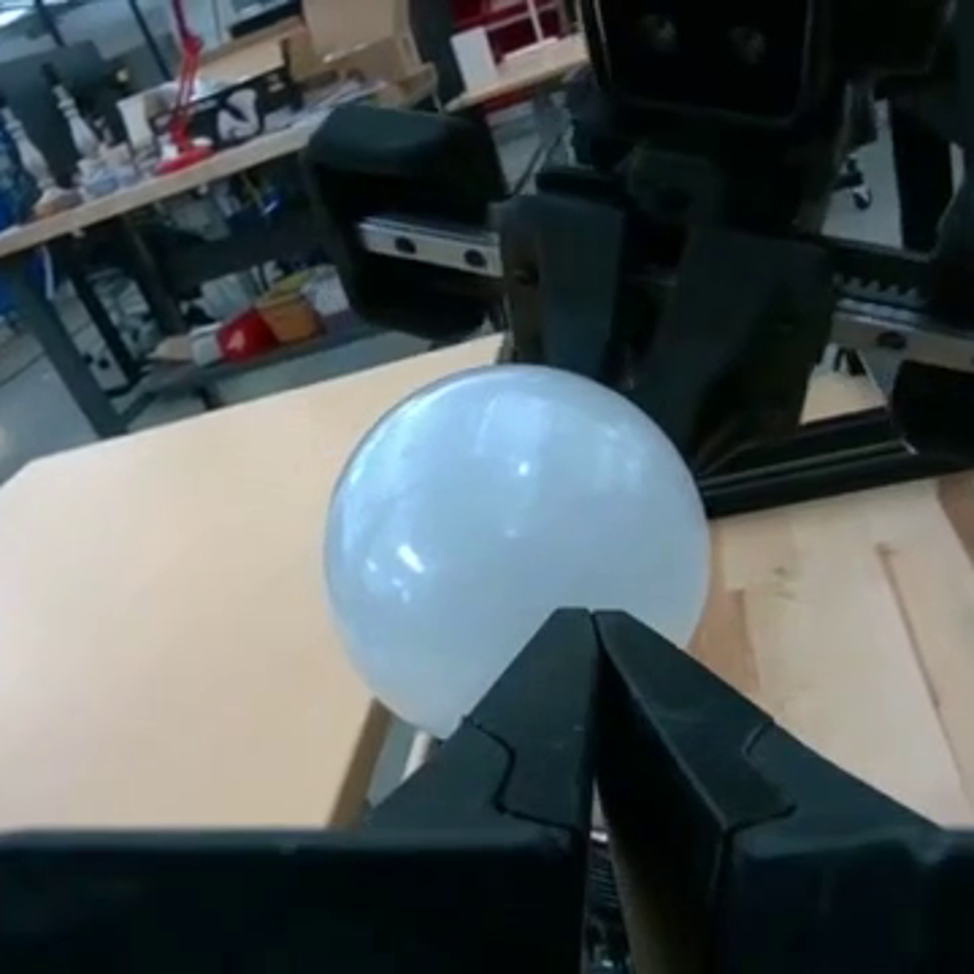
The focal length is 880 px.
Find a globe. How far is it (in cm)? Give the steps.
Pixel: (504, 542)
Opposite edges: (330, 603), (685, 463)
Span in the image = √((685 − 330)² + (603 − 463)²) = 382 px
Actual span ≈ 5.9 cm
Depth = focal length × actual span ÷ span in the image = 880 × 5.9 ÷ 382 = 13.6 cm
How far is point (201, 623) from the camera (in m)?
0.708
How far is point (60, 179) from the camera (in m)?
2.380
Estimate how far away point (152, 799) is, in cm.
54.3
